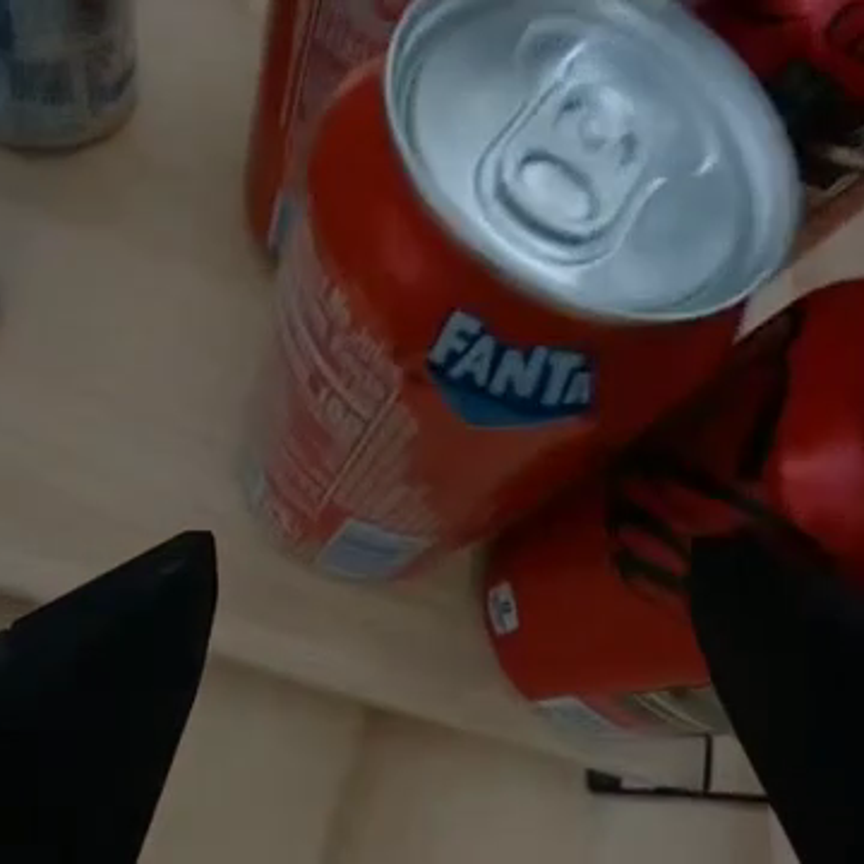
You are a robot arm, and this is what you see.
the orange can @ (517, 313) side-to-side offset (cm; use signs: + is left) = -0.4
